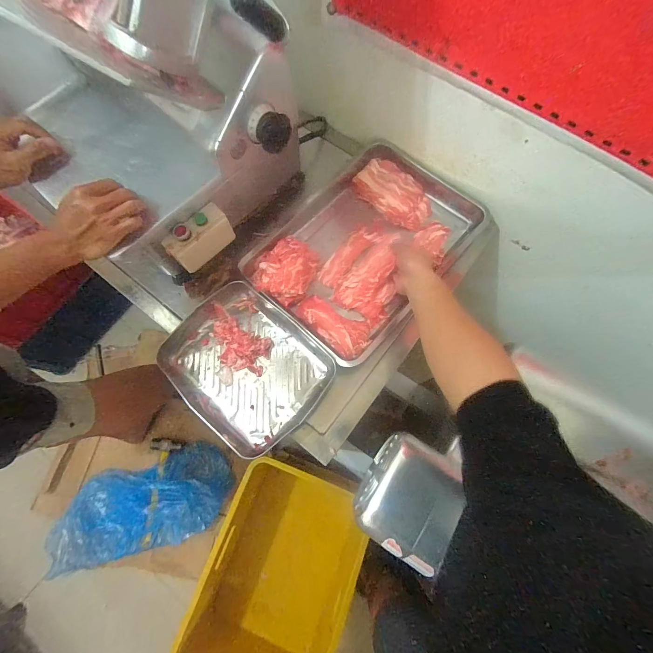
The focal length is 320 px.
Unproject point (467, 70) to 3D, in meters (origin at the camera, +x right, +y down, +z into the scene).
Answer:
(0.239, -0.433, 0.539)

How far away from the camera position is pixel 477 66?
527 mm

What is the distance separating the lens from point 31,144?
0.508 meters

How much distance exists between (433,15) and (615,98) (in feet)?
0.989

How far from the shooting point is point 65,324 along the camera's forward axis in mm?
1351

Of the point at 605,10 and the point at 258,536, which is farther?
the point at 258,536

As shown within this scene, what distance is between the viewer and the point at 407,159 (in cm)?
77.1

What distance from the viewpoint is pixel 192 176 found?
1.996 ft

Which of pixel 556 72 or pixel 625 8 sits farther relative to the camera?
pixel 556 72

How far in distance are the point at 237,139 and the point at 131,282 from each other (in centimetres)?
39.4

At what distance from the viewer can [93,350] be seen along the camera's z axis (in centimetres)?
145.5

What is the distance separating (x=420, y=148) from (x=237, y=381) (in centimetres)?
66.4

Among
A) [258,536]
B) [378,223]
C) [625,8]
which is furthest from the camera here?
[258,536]

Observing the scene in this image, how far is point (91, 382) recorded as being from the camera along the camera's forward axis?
43.21 inches

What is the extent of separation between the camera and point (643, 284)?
67.8 centimetres

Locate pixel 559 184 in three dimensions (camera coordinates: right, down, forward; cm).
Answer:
(44.5, -27.1, 60.7)

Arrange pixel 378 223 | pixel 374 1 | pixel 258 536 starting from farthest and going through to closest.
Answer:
pixel 258 536, pixel 378 223, pixel 374 1

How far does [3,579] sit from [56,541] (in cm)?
22.4

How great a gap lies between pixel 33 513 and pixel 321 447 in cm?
142.0

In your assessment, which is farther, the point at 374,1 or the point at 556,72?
the point at 374,1

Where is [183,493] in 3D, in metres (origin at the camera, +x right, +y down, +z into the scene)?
(-0.554, 0.644, 1.231)

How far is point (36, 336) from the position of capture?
4.187 feet

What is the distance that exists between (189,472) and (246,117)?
1258mm
